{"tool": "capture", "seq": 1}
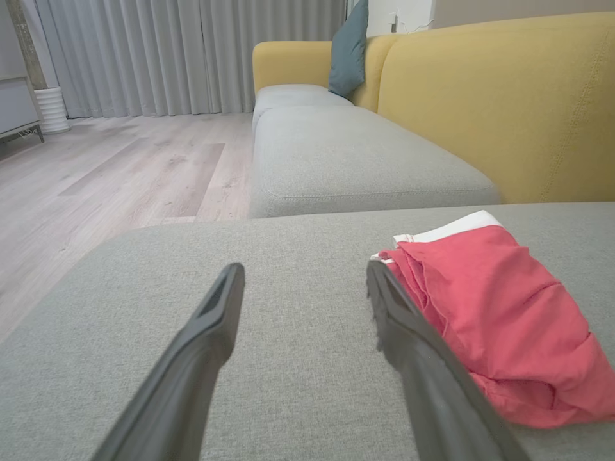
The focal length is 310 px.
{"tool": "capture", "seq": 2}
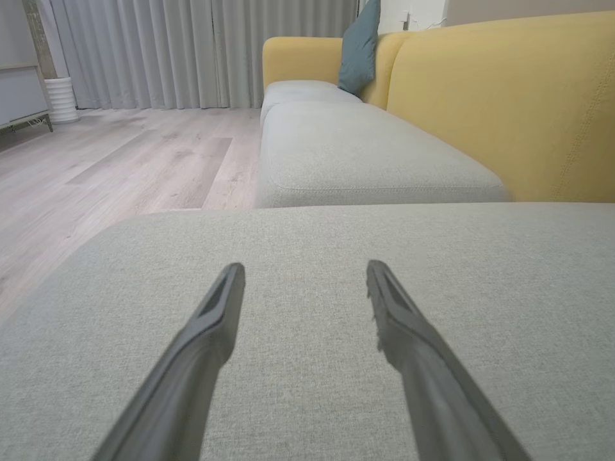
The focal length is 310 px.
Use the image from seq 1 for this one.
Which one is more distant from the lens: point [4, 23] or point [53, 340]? point [4, 23]
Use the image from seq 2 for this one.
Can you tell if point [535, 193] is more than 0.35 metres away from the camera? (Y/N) Y.
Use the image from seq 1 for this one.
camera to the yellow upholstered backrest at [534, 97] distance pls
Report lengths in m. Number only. 0.66
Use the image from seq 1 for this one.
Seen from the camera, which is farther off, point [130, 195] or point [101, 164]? point [101, 164]
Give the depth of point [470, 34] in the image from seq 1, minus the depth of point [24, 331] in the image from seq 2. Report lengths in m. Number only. 0.66
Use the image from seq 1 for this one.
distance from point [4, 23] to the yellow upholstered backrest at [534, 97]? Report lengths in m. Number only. 3.73
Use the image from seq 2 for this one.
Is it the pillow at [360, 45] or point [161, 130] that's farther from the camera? point [161, 130]
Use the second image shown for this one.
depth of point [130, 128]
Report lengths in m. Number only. 2.60
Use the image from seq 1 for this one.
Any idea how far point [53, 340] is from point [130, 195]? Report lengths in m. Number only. 1.41
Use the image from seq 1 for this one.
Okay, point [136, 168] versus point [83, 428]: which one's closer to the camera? point [83, 428]
